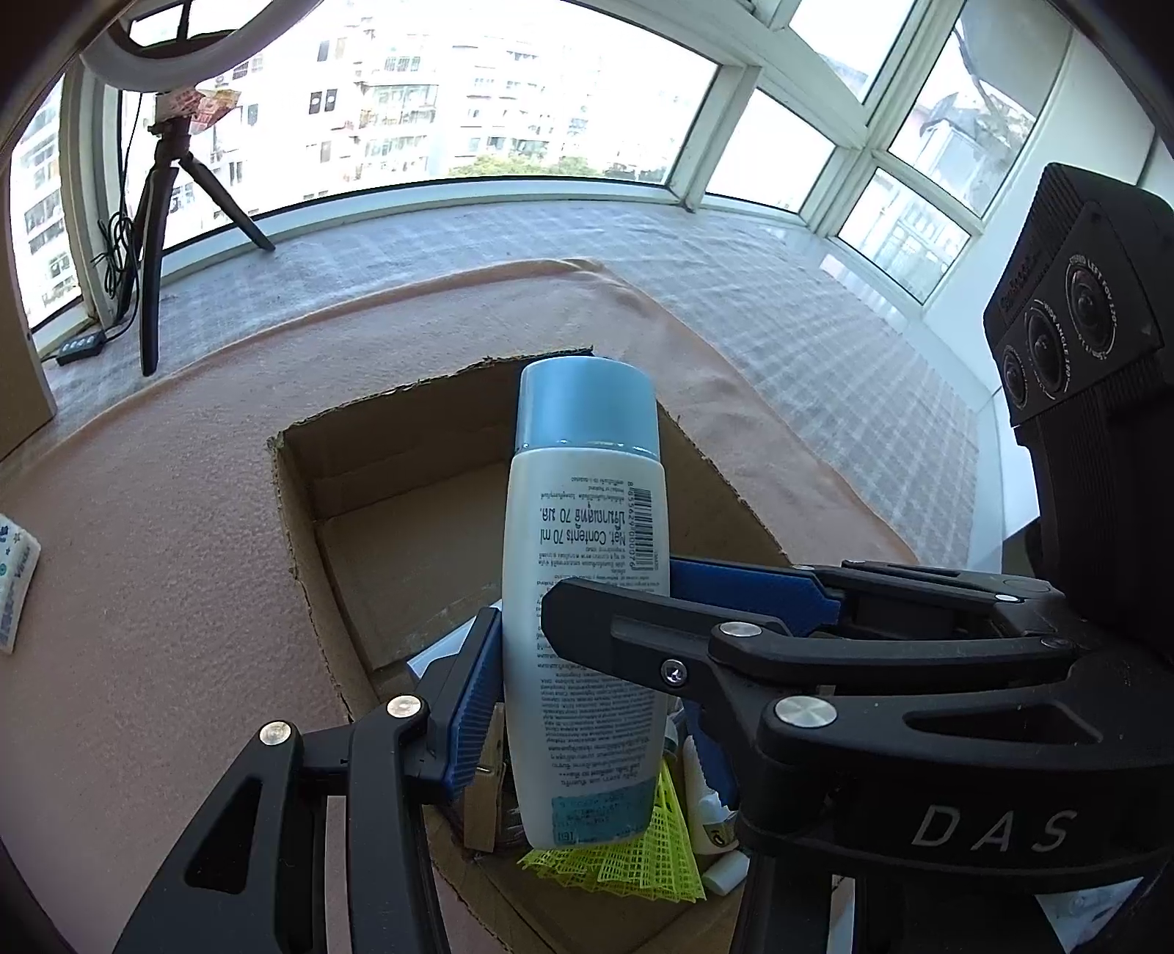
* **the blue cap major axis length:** 4.1 cm
